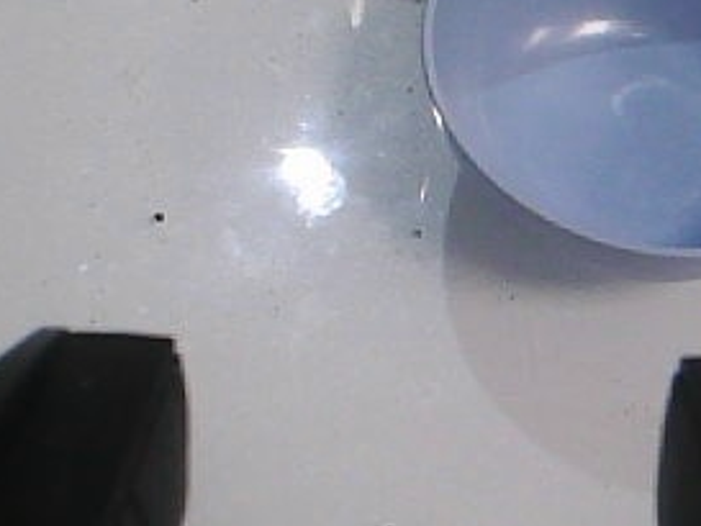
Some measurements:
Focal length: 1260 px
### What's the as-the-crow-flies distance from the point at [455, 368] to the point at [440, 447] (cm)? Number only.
2.3

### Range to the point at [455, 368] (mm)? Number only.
360

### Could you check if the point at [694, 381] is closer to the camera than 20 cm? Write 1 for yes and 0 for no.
1

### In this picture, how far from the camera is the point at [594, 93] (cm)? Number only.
39.3

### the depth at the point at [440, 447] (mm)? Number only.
350

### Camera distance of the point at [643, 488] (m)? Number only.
0.343

